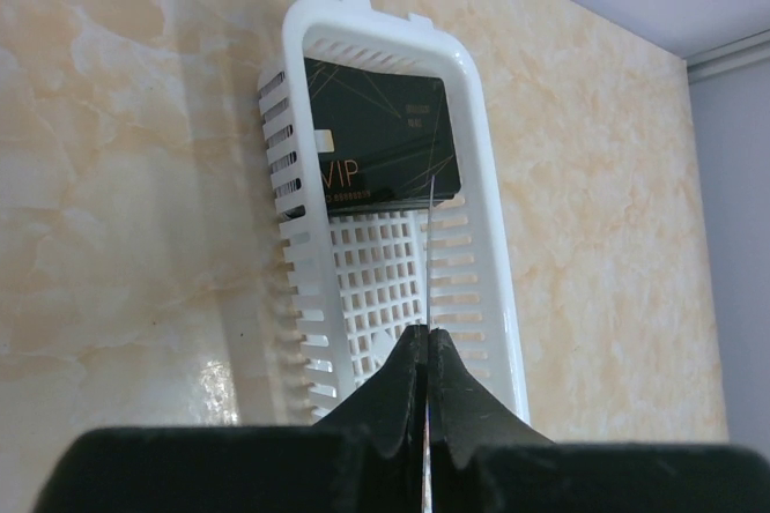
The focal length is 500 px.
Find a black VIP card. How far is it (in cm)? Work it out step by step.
Position in the image: (385, 143)
Endpoints: (375, 73), (394, 209)
Size in the image = sqrt((394 - 375)^2 + (209 - 73)^2) = 137 px
True size ≈ 5.8 cm
Distance from the camera = focal length * true size / size in the image = 500 * 5.8 / 137 = 21.2 cm
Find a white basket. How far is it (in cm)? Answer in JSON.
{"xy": [354, 254], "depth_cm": 22.4}
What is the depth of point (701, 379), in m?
0.577
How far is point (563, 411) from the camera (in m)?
0.352
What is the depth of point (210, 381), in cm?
18.0
